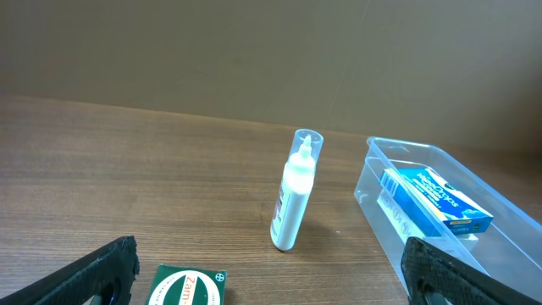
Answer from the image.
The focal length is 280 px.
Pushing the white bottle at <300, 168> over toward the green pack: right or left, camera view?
Left
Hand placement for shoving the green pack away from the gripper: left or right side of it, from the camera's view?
Right
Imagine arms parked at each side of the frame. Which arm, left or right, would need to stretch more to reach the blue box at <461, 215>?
Left
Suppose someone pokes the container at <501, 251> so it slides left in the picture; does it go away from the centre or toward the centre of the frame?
Toward the centre
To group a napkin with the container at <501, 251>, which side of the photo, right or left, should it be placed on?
Right
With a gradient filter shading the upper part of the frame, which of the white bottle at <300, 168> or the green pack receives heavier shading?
The white bottle
